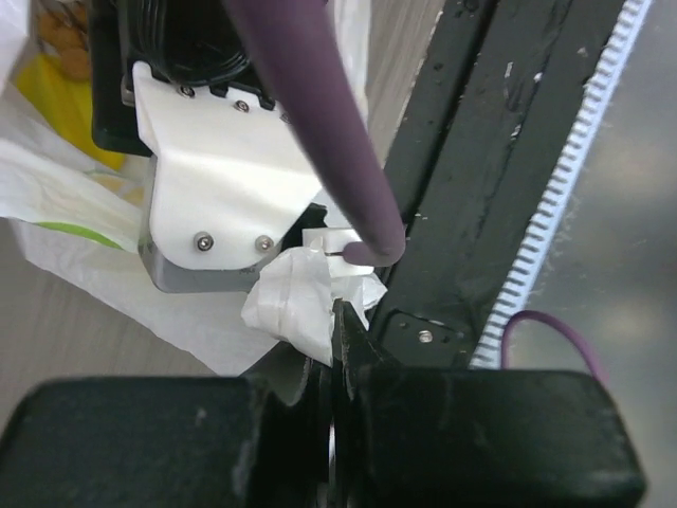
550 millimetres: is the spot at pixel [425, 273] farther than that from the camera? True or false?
False.

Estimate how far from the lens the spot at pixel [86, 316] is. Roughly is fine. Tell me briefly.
The estimated depth of the spot at pixel [86, 316] from the camera is 346 millimetres.

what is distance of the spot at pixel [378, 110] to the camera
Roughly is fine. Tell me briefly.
The range from the camera to the spot at pixel [378, 110] is 350 millimetres.

